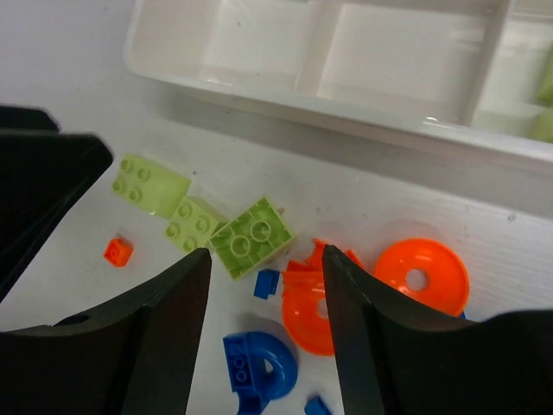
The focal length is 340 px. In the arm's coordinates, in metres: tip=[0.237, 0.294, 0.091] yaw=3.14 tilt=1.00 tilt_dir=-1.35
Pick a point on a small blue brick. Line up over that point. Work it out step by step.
Small blue brick: pixel (266, 284)
Where the gripper would land: (306, 249)
Gap right in the image ≈ -0.022 m
Gap up in the image ≈ -0.020 m
Image right, in the arm's axes = (cos(yaw), sin(yaw)) = (cos(3.14), sin(3.14)) = (-1.000, 0.002)
Image up, in the arm's axes = (-sin(yaw), cos(yaw)) = (-0.002, -1.000)
Move = gap right · image right + gap up · image up = -0.022 · (-1.000, 0.002) + (-0.020) · (-0.002, -1.000) = (0.022, 0.020) m
Target = tip + move = (0.237, 0.294) + (0.022, 0.020) = (0.259, 0.314) m
Length of the move = √(0.022² + 0.020²) = 0.030 m
Lined up before the move (within 0.02 m)? 0.030 ≥ 0.02, so no
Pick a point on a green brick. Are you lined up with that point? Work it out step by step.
Green brick: pixel (251, 236)
Where the gripper would land: (306, 249)
Gap right in the image ≈ -0.028 m
Gap up in the image ≈ 0.009 m
Image right, in the arm's axes = (cos(yaw), sin(yaw)) = (cos(3.14), sin(3.14)) = (-1.000, 0.002)
Image up, in the arm's axes = (-sin(yaw), cos(yaw)) = (-0.002, -1.000)
Move = gap right · image right + gap up · image up = -0.028 · (-1.000, 0.002) + 0.009 · (-0.002, -1.000) = (0.028, -0.009) m
Target = tip + move = (0.237, 0.294) + (0.028, -0.009) = (0.265, 0.285) m
Length of the move = √(0.028² + (-0.009)²) = 0.029 m
Lined up (within 0.02 m)? 0.029 ≥ 0.02, so no
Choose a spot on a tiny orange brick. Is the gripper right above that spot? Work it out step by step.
Tiny orange brick: pixel (118, 250)
Where the gripper would land: (306, 249)
Gap right in the image ≈ -0.142 m
Gap up in the image ≈ 0.001 m
Image right, in the arm's axes = (cos(yaw), sin(yaw)) = (cos(3.14), sin(3.14)) = (-1.000, 0.002)
Image up, in the arm's axes = (-sin(yaw), cos(yaw)) = (-0.002, -1.000)
Move = gap right · image right + gap up · image up = -0.142 · (-1.000, 0.002) + 0.001 · (-0.002, -1.000) = (0.142, -0.001) m
Target = tip + move = (0.237, 0.294) + (0.142, -0.001) = (0.379, 0.293) m
Length of the move = √(0.142² + (-0.001)²) = 0.142 m
Lined up (within 0.02 m)? 0.142 ≥ 0.02, so no
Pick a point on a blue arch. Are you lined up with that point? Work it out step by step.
Blue arch: pixel (259, 364)
Where the gripper would land: (306, 249)
Gap right in the image ≈ -0.030 m
Gap up in the image ≈ -0.070 m
Image right, in the arm's axes = (cos(yaw), sin(yaw)) = (cos(3.14), sin(3.14)) = (-1.000, 0.002)
Image up, in the arm's axes = (-sin(yaw), cos(yaw)) = (-0.002, -1.000)
Move = gap right · image right + gap up · image up = -0.030 · (-1.000, 0.002) + (-0.070) · (-0.002, -1.000) = (0.030, 0.070) m
Target = tip + move = (0.237, 0.294) + (0.030, 0.070) = (0.267, 0.364) m
Length of the move = √(0.030² + 0.070²) = 0.076 m
Lined up (within 0.02 m)? 0.076 ≥ 0.02, so no
